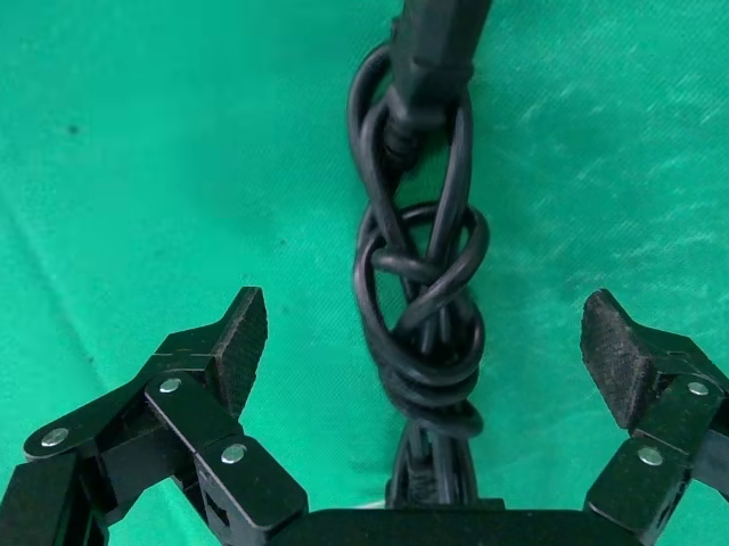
Q: the depth at the spot at pixel <8, 34>? Measure in centimeters. Format: JSON
A: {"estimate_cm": 18.1}
Q: Which one's further back, the spot at pixel <498, 121> or the spot at pixel <589, 448>? Format: JSON
A: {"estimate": "spot at pixel <589, 448>"}
Q: Camera-to-spot at pixel <267, 196> range? Measure in centimeters. Format: JSON
A: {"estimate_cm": 18.4}
Q: Let me know the depth of the spot at pixel <75, 133>. Measure in centimeters. Format: JSON
A: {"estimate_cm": 19.0}
Q: Work out how far the spot at pixel <296, 192> is from the camera's viewpoint. Measure in centimeters. Format: JSON
A: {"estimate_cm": 18.1}
Q: how far away is the spot at pixel <498, 121> from the spot at pixel <296, 192>
Measure in centimeters. Format: JSON
A: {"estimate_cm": 7.4}
